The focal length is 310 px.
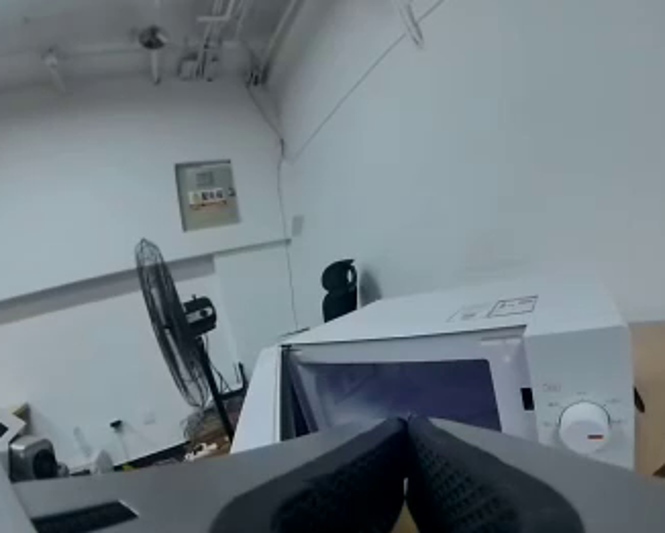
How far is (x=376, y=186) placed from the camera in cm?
176.4

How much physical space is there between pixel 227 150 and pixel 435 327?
2.86 metres

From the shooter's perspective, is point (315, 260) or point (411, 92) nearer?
point (411, 92)

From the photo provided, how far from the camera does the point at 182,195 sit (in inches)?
101.00

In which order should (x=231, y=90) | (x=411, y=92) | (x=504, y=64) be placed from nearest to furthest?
(x=504, y=64), (x=411, y=92), (x=231, y=90)

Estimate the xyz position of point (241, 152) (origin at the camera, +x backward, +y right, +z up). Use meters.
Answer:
(-2.787, -0.851, 1.028)

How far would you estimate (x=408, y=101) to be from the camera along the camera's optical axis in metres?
1.41

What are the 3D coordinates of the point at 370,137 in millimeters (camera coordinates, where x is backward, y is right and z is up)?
(-1732, 200, 751)

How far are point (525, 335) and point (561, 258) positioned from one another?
0.93 metres

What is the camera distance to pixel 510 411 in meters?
0.26

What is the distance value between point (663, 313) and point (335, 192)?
1.96m

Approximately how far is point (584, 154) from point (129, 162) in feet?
9.94

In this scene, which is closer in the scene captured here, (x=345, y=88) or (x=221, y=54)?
(x=345, y=88)

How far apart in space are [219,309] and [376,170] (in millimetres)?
1775

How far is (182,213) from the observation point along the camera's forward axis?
8.383ft

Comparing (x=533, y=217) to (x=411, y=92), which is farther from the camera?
(x=411, y=92)

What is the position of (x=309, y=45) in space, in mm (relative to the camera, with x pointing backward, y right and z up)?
(-2169, -250, 1707)

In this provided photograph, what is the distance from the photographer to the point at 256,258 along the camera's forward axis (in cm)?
278.0

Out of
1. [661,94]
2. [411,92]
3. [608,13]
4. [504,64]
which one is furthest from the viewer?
[411,92]

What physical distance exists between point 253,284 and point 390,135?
1.76 meters

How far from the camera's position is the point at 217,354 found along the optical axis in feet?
8.64

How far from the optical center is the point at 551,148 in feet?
2.80

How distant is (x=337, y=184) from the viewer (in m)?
2.13
